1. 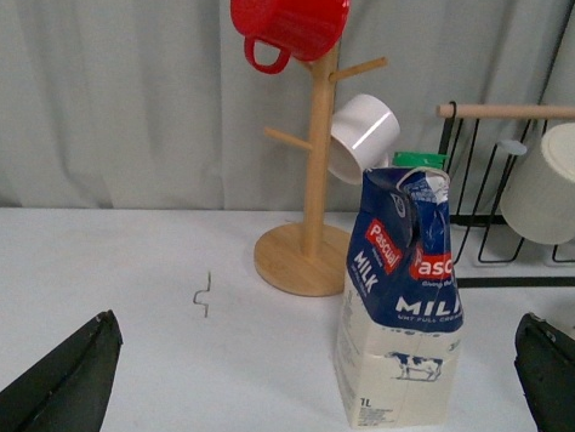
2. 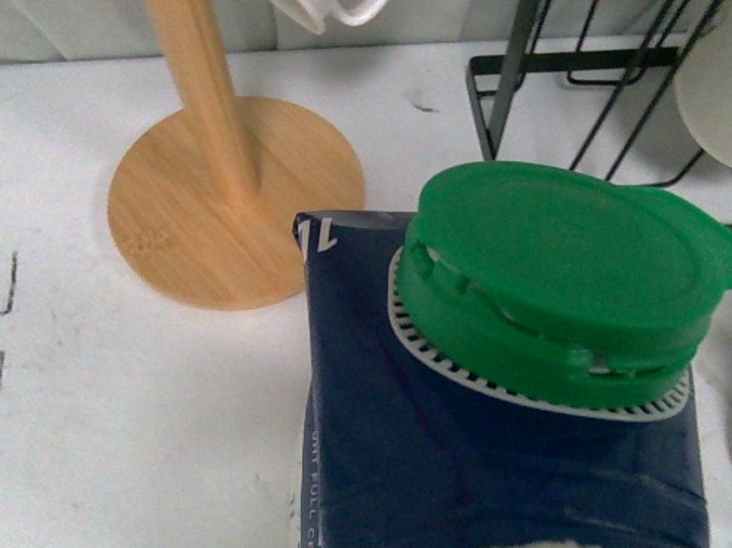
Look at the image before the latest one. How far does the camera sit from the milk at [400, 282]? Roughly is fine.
around 30 centimetres
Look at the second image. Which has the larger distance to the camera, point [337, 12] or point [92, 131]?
point [92, 131]
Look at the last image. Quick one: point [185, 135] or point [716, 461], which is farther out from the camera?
point [185, 135]
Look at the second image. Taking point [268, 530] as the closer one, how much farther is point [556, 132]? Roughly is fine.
around 10 centimetres
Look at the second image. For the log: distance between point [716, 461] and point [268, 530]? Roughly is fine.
around 19 centimetres
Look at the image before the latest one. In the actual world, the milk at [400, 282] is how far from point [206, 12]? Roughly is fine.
around 34 centimetres
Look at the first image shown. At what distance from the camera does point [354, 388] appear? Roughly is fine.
around 35 centimetres
